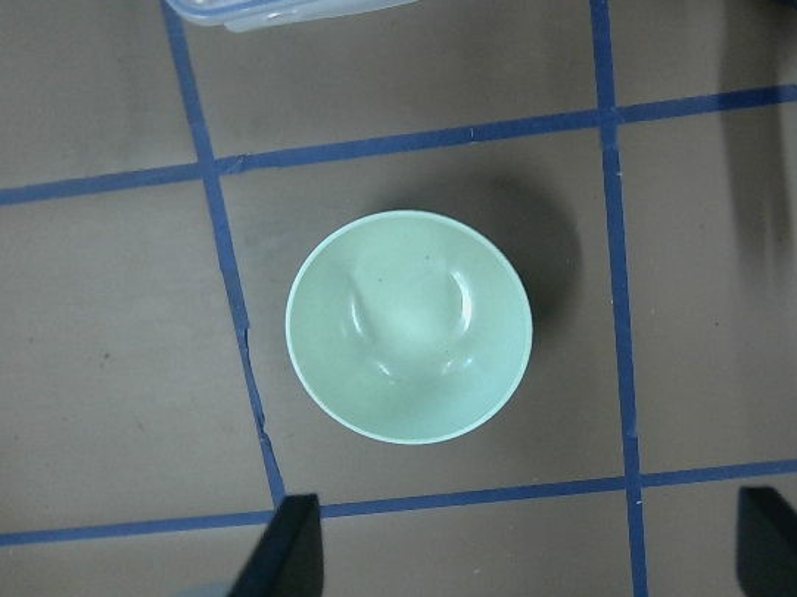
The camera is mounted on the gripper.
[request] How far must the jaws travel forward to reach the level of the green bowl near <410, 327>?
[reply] Roughly 26.8 centimetres.
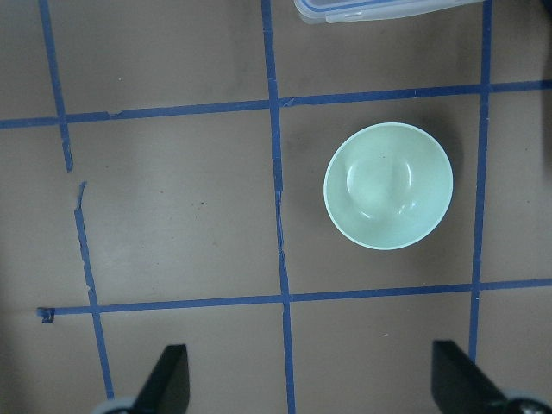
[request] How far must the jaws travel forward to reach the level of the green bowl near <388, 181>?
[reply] Roughly 31.9 centimetres.
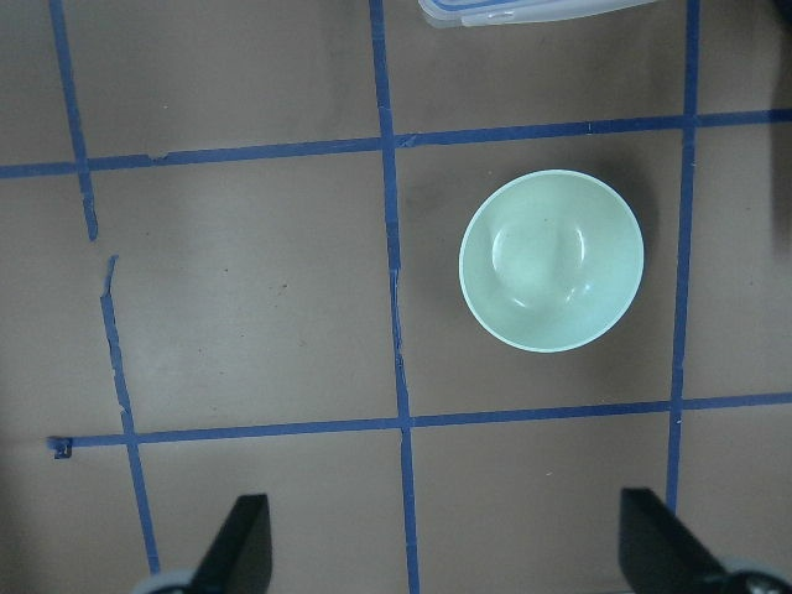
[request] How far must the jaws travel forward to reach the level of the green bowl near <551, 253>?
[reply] Roughly 32.0 centimetres.
